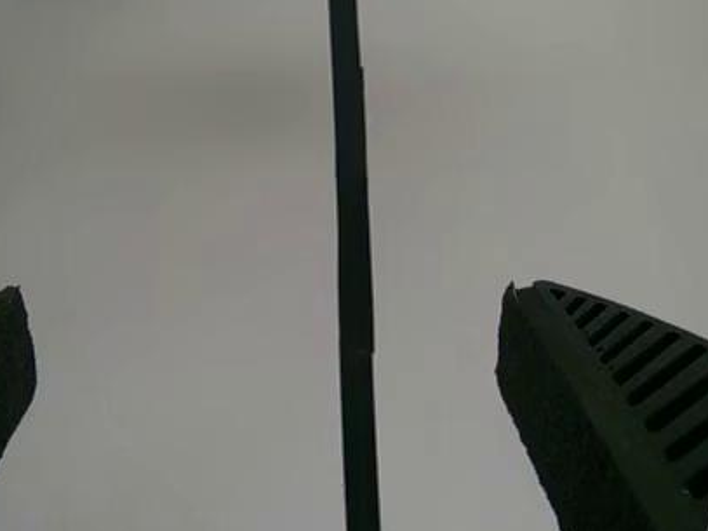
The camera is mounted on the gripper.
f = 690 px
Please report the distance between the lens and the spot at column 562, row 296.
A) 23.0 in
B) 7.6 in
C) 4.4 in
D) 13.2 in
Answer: C
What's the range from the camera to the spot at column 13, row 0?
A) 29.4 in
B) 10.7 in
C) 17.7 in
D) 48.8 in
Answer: C
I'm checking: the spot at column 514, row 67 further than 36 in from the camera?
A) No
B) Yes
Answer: A
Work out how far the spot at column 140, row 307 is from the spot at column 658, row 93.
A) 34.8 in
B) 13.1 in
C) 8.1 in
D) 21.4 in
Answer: B
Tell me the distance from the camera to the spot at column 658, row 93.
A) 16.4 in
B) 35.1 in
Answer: A
